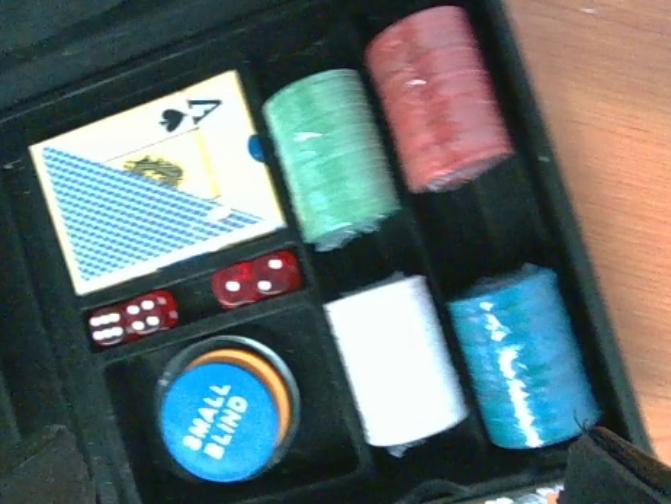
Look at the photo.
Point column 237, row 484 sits twenty-four centimetres from the camera.
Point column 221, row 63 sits twenty-three centimetres from the camera.
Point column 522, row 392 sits nineteen centimetres from the camera.
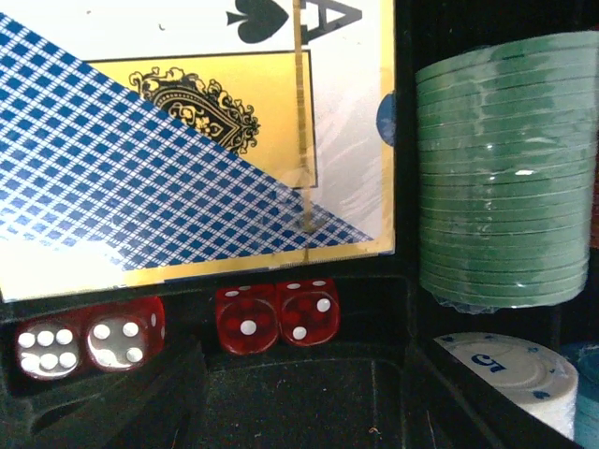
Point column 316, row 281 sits ten centimetres from the camera.
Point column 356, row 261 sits nine centimetres from the camera.
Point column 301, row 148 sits eight centimetres from the camera.
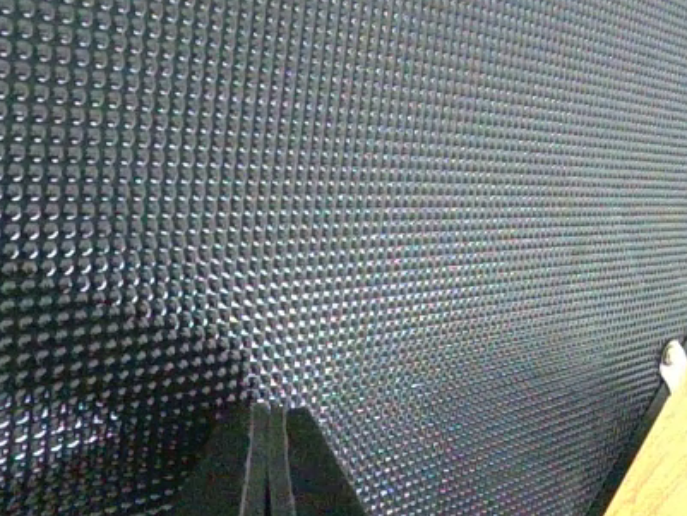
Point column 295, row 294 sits ten centimetres from the camera.
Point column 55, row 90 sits seven centimetres from the camera.
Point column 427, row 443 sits fourteen centimetres from the camera.
